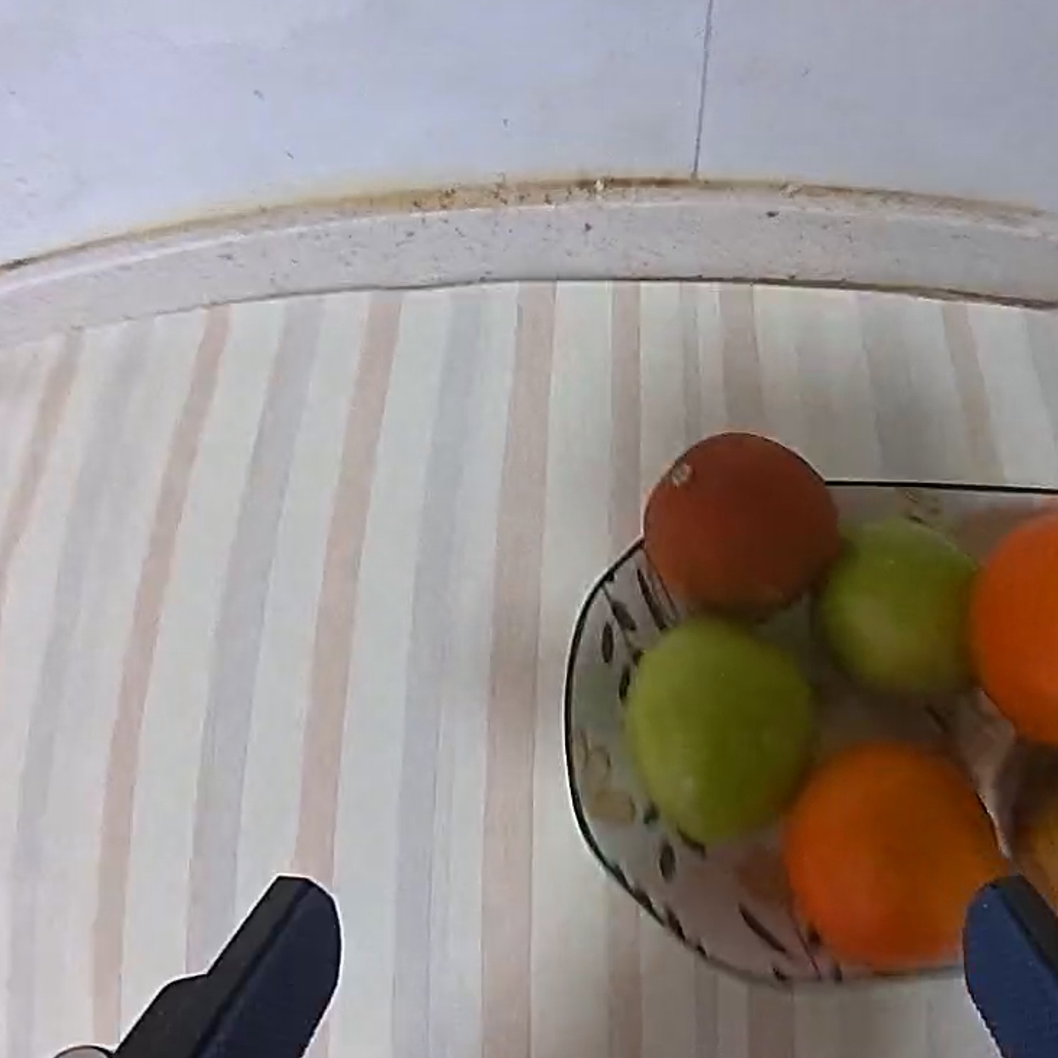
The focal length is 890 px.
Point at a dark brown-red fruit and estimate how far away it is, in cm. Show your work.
Location: (739, 522)
Endpoints: (674, 596), (806, 463)
Size in the image = sqrt((806 - 674)**2 + (596 - 463)**2) = 187 px
True size ~ 5.3 cm
Distance = focal length * true size / size in the image = 890 * 5.3 / 187 = 25.2 cm
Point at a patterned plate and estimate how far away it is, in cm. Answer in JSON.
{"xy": [609, 814], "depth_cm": 25.5}
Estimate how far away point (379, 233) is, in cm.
31.8
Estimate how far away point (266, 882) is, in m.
0.267
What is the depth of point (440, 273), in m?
0.342
